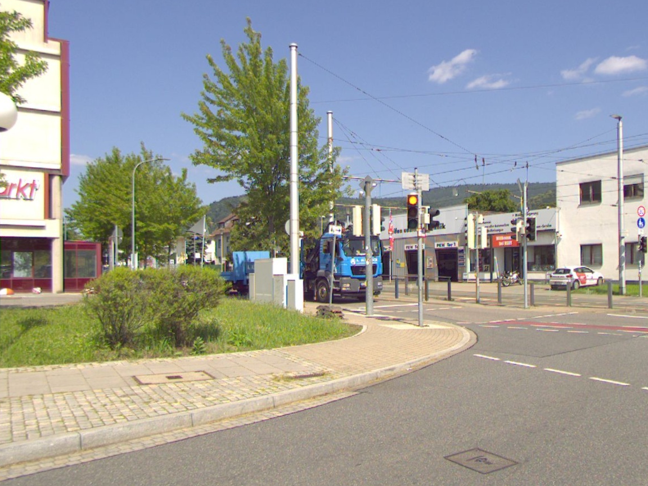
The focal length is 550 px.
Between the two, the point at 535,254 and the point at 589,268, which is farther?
the point at 535,254

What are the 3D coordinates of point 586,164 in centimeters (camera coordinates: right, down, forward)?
(1857, -533, 3948)

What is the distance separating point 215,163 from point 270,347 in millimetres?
16481

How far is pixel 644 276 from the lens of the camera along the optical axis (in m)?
35.8

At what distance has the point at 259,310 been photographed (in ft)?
38.9

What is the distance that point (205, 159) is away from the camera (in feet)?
78.4

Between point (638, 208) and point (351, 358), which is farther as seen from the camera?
point (638, 208)

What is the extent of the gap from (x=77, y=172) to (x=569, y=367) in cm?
6078

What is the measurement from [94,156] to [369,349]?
163 feet

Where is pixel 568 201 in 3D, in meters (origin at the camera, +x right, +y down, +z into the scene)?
(17.82, -2.90, 40.55)

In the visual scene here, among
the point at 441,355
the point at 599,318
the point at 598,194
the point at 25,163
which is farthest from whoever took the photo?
the point at 598,194

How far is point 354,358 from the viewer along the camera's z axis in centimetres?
813

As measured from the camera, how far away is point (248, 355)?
8063 millimetres

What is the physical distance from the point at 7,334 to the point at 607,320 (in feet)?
46.5

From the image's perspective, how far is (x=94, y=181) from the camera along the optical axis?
49.1 meters

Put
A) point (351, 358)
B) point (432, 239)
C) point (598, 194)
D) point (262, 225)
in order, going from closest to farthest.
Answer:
point (351, 358)
point (262, 225)
point (598, 194)
point (432, 239)

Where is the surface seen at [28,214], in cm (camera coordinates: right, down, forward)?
(-1838, -168, 3436)

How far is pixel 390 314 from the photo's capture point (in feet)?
50.8

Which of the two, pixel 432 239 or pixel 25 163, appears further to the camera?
pixel 432 239

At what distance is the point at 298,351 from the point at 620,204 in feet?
117

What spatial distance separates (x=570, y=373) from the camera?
7530 millimetres

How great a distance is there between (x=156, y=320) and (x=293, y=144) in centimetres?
1258

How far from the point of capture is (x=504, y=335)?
1141 centimetres
